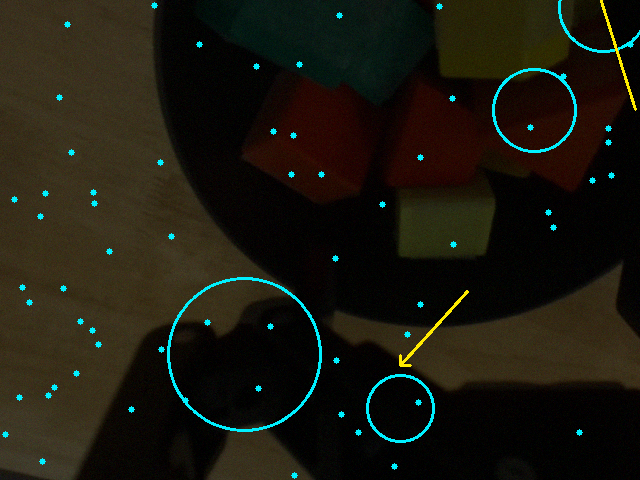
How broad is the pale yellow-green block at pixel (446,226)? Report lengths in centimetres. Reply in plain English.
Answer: Something like 3.5 centimeters.
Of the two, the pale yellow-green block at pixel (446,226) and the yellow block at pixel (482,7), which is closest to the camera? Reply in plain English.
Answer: The closer one is the yellow block.
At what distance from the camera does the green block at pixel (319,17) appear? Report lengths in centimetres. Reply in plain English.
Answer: I'd say 16.0 centimeters.
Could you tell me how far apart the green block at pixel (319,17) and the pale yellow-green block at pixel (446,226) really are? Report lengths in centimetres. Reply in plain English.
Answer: The distance is about 8.2 centimeters.
